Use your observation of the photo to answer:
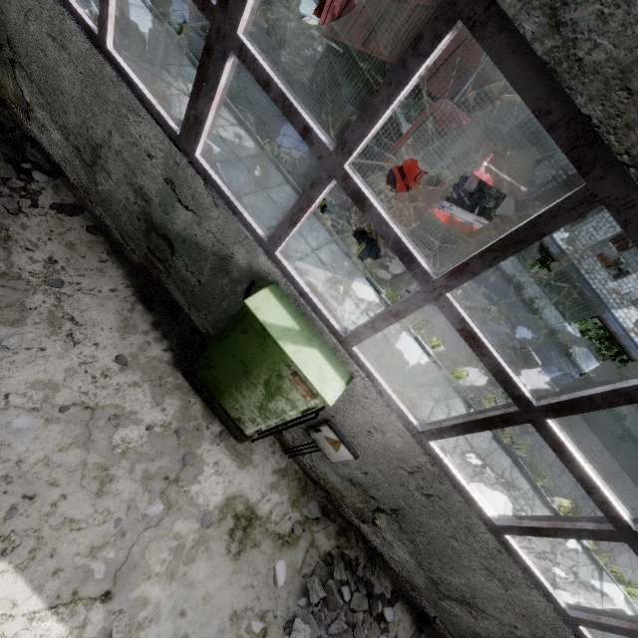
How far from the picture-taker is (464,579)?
166 inches

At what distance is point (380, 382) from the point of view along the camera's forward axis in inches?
134

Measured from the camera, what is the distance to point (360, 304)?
823 centimetres

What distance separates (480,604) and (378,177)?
29.6 ft

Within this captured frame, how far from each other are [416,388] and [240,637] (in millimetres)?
5759

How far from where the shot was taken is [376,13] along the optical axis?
870 cm

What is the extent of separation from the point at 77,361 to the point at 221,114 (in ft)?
24.0

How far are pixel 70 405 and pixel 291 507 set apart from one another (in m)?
3.44

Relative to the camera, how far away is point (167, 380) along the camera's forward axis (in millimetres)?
4793

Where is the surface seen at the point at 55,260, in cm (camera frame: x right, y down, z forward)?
(-384, -85, 464)

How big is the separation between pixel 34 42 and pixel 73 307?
3245 millimetres

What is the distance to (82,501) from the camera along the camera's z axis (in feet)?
12.2

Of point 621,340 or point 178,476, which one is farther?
point 621,340

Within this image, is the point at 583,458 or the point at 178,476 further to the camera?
the point at 178,476

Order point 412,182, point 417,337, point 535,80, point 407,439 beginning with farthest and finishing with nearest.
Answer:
point 417,337
point 412,182
point 407,439
point 535,80

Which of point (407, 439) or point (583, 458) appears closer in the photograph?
point (583, 458)

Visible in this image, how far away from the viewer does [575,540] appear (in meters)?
9.05

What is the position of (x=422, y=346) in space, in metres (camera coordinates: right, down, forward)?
(2.87, 0.76, 8.88)

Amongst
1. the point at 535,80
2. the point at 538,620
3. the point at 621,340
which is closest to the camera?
the point at 535,80

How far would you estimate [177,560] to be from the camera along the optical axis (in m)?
3.96

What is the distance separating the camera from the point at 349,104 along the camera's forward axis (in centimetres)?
1012

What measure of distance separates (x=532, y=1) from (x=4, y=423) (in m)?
5.76

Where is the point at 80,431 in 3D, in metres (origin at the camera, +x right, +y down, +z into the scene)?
(-2.98, 1.40, 3.98)
